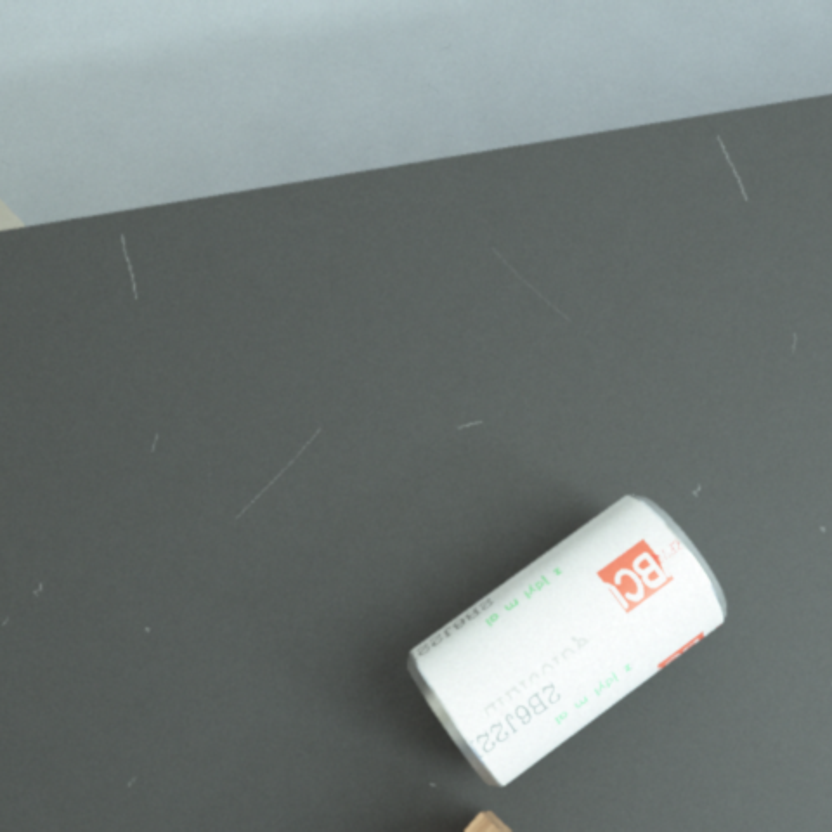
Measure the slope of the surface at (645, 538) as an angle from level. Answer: 17°
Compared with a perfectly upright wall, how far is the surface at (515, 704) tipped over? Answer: 67°
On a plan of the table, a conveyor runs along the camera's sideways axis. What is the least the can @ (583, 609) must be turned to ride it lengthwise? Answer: 34°
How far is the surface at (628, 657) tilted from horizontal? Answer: 46°
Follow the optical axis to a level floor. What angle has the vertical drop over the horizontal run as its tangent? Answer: 70°
